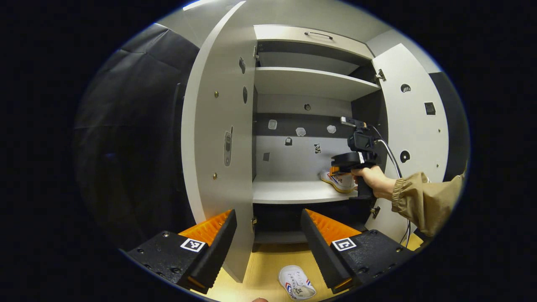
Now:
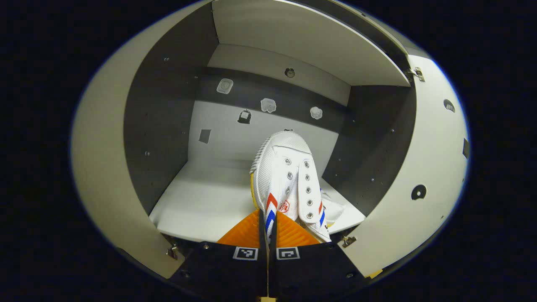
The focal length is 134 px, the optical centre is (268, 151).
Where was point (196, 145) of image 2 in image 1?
[262, 163]
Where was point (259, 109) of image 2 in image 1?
[296, 135]
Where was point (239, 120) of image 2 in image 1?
[285, 144]
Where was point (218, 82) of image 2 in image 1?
[268, 122]
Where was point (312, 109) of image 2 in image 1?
[328, 127]
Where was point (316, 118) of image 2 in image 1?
[332, 133]
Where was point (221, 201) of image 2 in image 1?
[285, 187]
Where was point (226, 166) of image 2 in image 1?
[283, 174]
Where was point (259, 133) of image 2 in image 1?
[299, 149]
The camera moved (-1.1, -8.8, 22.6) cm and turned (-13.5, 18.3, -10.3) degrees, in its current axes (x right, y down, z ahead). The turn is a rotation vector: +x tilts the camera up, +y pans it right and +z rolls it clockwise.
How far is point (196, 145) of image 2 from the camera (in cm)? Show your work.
In image 1: (262, 163)
Lens distortion: too large to triangulate
Depth by eye ≈ 35.3 cm
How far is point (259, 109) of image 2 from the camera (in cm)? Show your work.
In image 1: (296, 135)
Lens distortion: too large to triangulate
Depth by eye ≈ 35.5 cm
